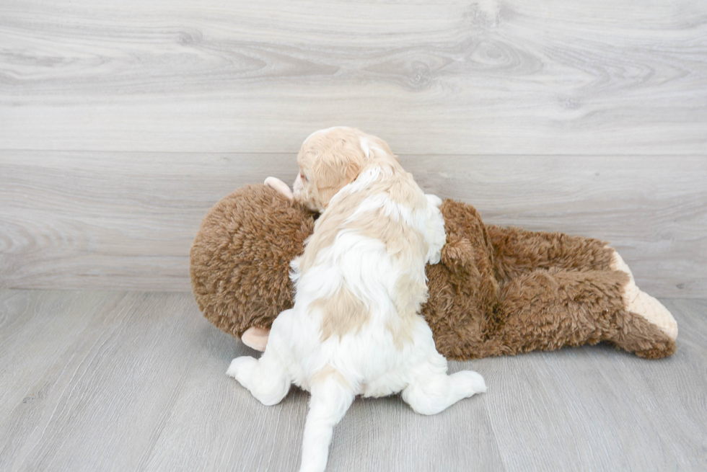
How far from the camera would you say the brown stuffed animal is? Answer in a sentence. -> Seen from the camera, the brown stuffed animal lies at a depth of 768 mm.
From where the camera stands, is the point at (x=161, y=222) or the point at (x=397, y=238) closer? Answer in a sentence. -> Comparing the point at (x=161, y=222) and the point at (x=397, y=238), the smaller distance from the camera belongs to the point at (x=397, y=238).
Distance from the point at (x=161, y=222) to the brown stuffed animal at (x=461, y=285)? Answer in a sentence. -> The brown stuffed animal at (x=461, y=285) and the point at (x=161, y=222) are 402 mm apart.
Measure how far the point at (x=91, y=213) and the point at (x=397, y=238) are from each other. Answer in a sentence. -> In the real scene, the point at (x=91, y=213) and the point at (x=397, y=238) are separated by 451 mm, point to point.
I'm checking: the point at (x=28, y=297) further than 2000 mm from the camera? -> No.
Along the viewing direction, how far away is the point at (x=91, y=213)? Answer in a sentence. -> The depth of the point at (x=91, y=213) is 901 mm.
